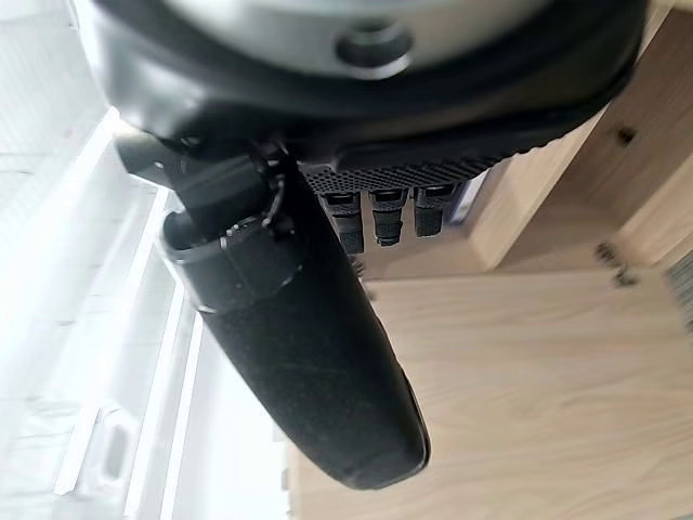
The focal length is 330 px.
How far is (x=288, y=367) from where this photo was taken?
0.068 metres

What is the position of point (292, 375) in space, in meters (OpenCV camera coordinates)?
(-0.011, 0.022, 0.069)

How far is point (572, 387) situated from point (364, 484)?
1.776ft

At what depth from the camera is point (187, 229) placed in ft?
0.199

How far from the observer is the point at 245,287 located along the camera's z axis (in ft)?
0.198

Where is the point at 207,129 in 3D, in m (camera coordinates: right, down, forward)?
(-0.023, -0.023, 0.054)

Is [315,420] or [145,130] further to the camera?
[315,420]

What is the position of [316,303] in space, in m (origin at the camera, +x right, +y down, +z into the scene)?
(-0.006, 0.006, 0.065)

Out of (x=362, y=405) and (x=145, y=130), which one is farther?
(x=362, y=405)

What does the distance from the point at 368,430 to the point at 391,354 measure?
0.019 m

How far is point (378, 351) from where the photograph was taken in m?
0.077

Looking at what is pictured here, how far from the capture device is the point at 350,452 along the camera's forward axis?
82mm

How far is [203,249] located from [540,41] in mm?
62

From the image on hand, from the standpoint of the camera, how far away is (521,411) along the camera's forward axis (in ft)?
1.550

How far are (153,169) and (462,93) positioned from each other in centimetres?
5.3

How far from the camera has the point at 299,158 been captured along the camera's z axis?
2.49 inches

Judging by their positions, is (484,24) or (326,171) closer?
(484,24)

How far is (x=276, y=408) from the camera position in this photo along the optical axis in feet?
0.242

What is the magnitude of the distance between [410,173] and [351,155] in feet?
0.072

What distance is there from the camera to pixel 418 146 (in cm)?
6.2
